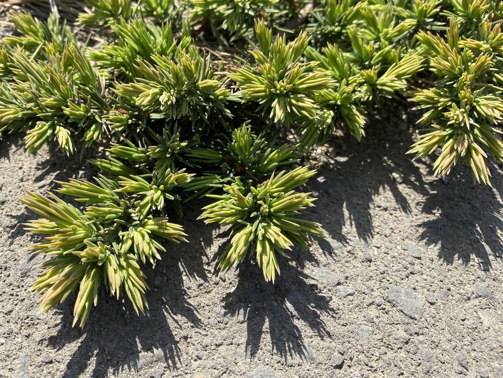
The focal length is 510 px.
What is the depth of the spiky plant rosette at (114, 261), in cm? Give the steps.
Edge pixels: (25, 229), (183, 229)
True size ≈ 4.8 cm
Size in pixels = 183 - 25 = 158 px
Distance = focal length * true size / size in pixels = 510 * 4.8 / 158 = 15.5 cm
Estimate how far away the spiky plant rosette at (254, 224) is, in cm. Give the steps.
Edge pixels: (205, 222), (316, 222)
True size ≈ 3.5 cm
Size in pixels = 316 - 205 = 111 px
Distance = focal length * true size / size in pixels = 510 * 3.5 / 111 = 16.1 cm
